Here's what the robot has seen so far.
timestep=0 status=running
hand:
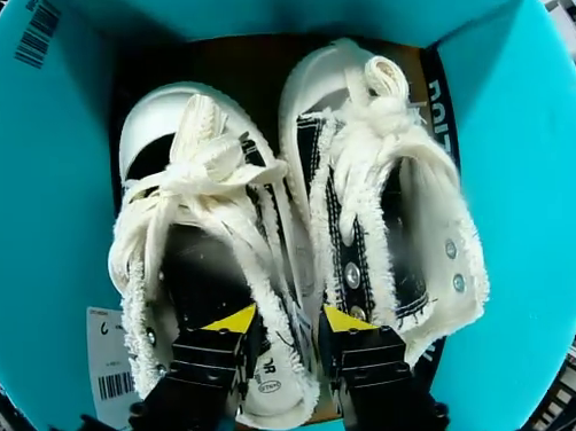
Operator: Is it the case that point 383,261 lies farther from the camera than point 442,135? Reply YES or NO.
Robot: NO
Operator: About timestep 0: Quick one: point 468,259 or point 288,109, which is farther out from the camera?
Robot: point 288,109
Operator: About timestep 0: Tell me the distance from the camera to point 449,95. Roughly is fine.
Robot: roughly 153 mm
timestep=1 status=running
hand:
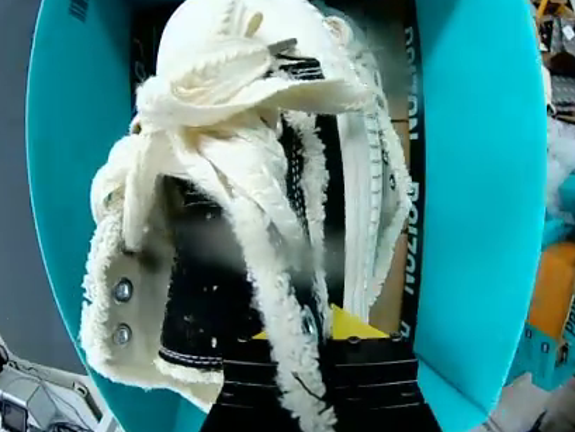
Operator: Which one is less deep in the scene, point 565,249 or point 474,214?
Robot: point 474,214
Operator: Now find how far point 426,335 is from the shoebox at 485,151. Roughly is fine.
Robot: roughly 190 mm
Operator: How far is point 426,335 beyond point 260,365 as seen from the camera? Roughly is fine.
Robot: roughly 183 mm
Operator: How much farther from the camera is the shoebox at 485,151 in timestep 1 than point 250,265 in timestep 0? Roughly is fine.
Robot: 78 mm
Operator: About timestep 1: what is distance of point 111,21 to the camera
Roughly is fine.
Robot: roughly 161 mm
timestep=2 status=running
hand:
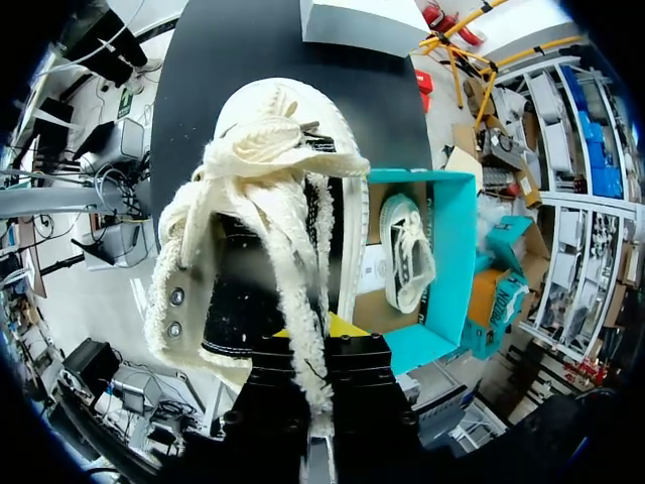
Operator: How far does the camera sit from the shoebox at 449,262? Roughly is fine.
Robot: roughly 428 mm
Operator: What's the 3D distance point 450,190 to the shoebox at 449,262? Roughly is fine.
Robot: roughly 162 mm
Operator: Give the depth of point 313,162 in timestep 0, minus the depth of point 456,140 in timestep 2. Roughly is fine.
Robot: -1145 mm
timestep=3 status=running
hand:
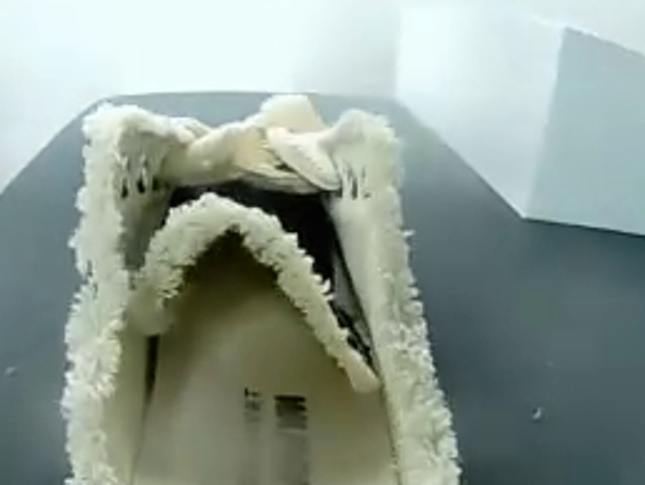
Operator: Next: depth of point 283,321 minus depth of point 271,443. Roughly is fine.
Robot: roughly 29 mm
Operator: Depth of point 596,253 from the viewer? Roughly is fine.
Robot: roughly 330 mm
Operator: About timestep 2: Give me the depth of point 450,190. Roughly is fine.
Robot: roughly 401 mm
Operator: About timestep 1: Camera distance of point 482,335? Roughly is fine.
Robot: roughly 181 mm
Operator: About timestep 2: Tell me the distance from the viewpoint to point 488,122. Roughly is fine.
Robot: roughly 1294 mm
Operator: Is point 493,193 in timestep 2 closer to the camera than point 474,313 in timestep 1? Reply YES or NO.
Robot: NO
